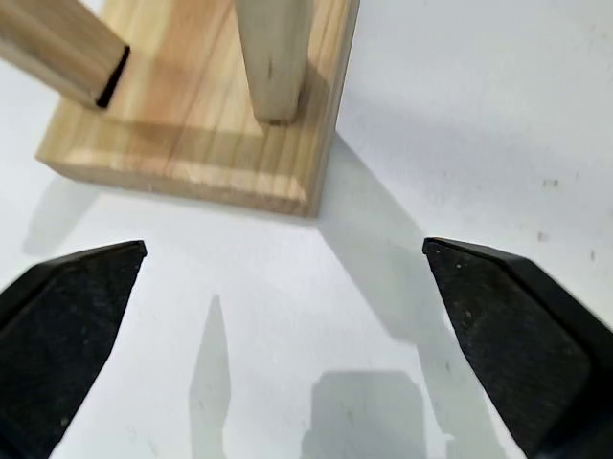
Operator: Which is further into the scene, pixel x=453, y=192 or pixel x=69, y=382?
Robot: Pixel x=453, y=192 is farther.
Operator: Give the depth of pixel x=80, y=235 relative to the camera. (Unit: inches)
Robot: It's 6.3 inches away.
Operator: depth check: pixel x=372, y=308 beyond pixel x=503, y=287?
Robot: yep
